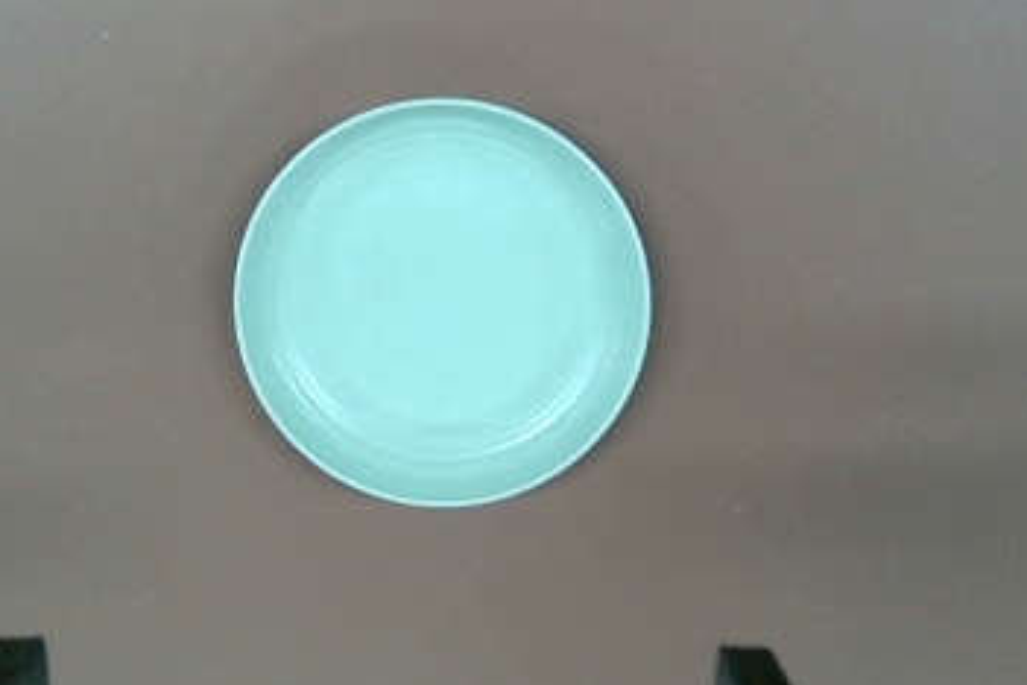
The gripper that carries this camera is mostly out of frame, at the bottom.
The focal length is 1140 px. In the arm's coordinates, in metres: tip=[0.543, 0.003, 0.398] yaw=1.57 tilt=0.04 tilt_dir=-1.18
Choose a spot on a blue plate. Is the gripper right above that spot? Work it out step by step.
Blue plate: pixel (443, 267)
Where the gripper would land: (465, 275)
Gap right in the picture ≈ -0.011 m
Gap up in the picture ≈ 0.004 m
Picture right, in the arm's axes = (cos(yaw), sin(yaw)) = (cos(1.57), sin(1.57)) = (0.001, 1.000)
Picture up, in the arm's axes = (-sin(yaw), cos(yaw)) = (-1.000, 0.001)
Move = gap right × picture right + gap up × picture up = -0.011 × (0.001, 1.000) + 0.004 × (-1.000, 0.001) = (-0.004, -0.011) m
New position = tip + move = (0.543, 0.003) + (-0.004, -0.011) = (0.539, -0.008) m
Length of the move = √((-0.004)² + (-0.011)²) = 0.012 m
Lined up (within 0.02 m)? 0.012 < 0.02, so yes
